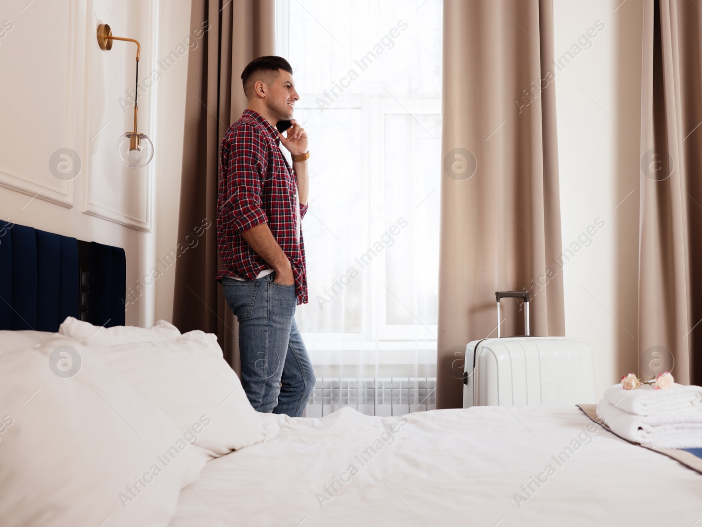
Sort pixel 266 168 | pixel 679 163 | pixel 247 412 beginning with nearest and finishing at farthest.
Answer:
pixel 247 412, pixel 266 168, pixel 679 163

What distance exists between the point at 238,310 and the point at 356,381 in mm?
858

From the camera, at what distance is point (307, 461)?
104 centimetres

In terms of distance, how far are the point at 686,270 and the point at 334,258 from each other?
174cm

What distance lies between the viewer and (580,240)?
8.17 ft

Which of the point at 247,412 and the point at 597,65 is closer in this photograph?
the point at 247,412

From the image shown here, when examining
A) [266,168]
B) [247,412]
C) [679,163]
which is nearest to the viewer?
[247,412]

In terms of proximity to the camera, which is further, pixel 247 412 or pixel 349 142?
pixel 349 142

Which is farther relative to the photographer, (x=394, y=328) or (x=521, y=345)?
(x=394, y=328)

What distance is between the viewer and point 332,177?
7.88 feet

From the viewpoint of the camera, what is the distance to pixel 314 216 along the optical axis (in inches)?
94.6

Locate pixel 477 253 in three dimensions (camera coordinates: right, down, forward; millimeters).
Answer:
(629, -51, 2361)

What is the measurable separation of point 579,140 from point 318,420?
2.04 metres

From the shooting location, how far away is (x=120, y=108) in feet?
6.38

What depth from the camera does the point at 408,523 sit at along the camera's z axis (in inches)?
29.5

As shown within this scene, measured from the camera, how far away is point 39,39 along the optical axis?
4.57 feet

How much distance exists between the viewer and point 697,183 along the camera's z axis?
2.42 metres

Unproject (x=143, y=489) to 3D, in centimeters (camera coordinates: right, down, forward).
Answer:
(-30, 33, 71)

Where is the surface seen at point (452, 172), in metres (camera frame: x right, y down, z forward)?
(0.50, -0.45, 2.36)

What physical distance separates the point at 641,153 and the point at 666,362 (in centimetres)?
105

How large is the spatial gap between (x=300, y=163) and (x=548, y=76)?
1.33 m

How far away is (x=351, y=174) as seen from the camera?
7.90 ft

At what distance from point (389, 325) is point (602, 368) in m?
1.14
